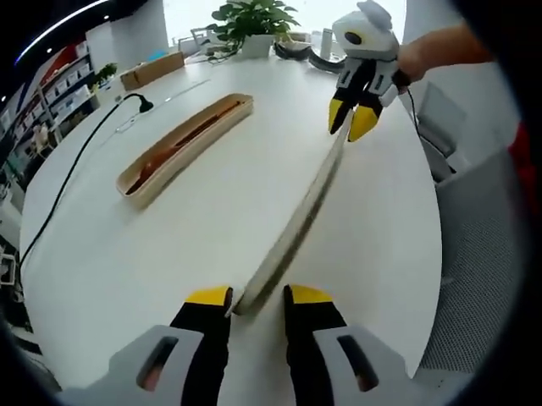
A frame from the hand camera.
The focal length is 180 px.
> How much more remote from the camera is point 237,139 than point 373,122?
5.9 centimetres
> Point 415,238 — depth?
14.3 centimetres
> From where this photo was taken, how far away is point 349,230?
15.1 centimetres
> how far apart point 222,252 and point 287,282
5.7 centimetres
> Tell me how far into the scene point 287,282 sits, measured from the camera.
12.7 centimetres
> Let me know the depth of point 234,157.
20.1 centimetres
